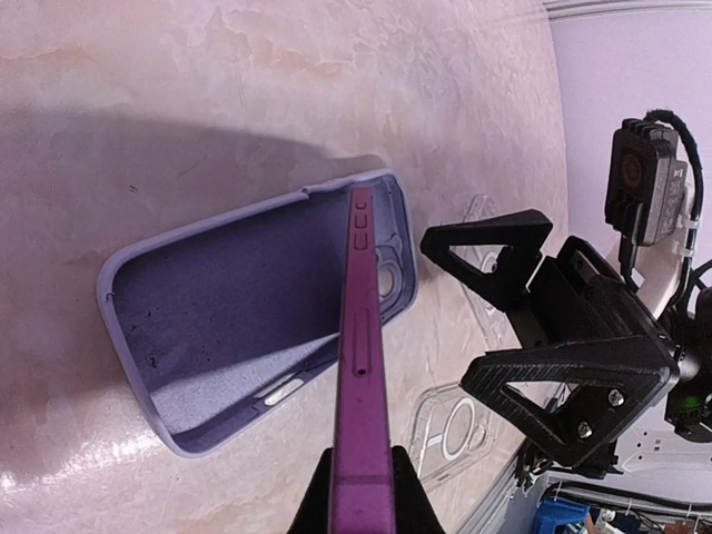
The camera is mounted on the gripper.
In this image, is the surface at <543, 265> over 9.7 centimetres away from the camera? yes
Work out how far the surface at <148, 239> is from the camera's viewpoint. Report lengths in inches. 4.5 inches
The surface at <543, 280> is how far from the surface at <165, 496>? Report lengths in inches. 8.9 inches
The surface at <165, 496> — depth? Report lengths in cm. 11.6 centimetres
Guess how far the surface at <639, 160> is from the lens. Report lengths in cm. 13.5 centimetres
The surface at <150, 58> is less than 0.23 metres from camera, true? yes
